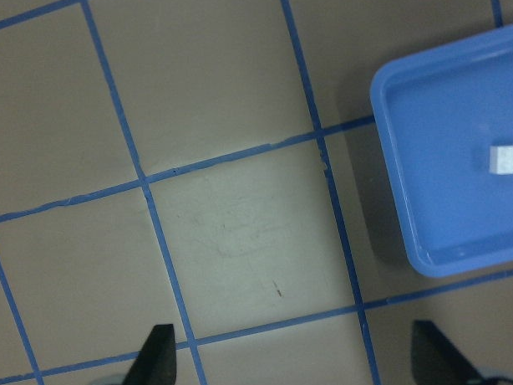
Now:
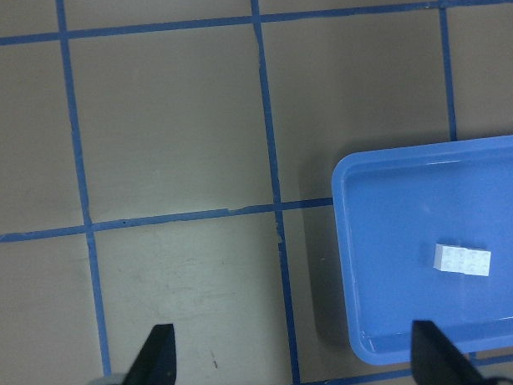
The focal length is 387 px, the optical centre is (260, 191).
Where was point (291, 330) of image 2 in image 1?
[348, 252]
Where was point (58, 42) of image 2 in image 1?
[78, 4]
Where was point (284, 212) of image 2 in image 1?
[326, 138]
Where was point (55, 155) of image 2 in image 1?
[99, 117]
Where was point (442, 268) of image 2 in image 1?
[499, 171]
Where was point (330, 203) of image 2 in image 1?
[372, 121]
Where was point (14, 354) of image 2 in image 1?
[100, 302]
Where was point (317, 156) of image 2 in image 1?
[352, 74]
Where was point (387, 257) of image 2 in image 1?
[438, 168]
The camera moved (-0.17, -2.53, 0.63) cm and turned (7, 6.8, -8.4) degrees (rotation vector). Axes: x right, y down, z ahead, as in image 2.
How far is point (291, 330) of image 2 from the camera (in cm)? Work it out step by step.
Match in image 1: (348, 252)
Lens distortion: small
With the camera's turn undone = (348, 252) rotated by (-7, -6.8, 8.4) degrees = (289, 309)
Parallax in y = 309 - 330 = -21 px
Pixels from centre = 309 - 191 = 118 px
Depth = (focal length · move down - pixels from centre · move ahead) / parallax = (387 · (-2.53) - 118 · 0.63) / (-21) = (-979.11 - 74.34) / (-21) = -1053.45 / (-21) = 50.2 cm
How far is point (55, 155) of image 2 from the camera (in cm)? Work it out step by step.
Match in image 1: (99, 117)
Lens distortion: small
With the camera's turn undone = (99, 117) rotated by (-7, -6.8, 8.4) degrees = (56, 135)
Parallax in y = 135 - 155 = -20 px
Pixels from centre = 135 - 191 = -56 px
Depth = (focal length · move down - pixels from centre · move ahead) / parallax = (387 · (-2.53) - (-56) · 0.63) / (-20) = (-979.11 - (-35.28)) / (-20) = -943.83 / (-20) = 47.2 cm
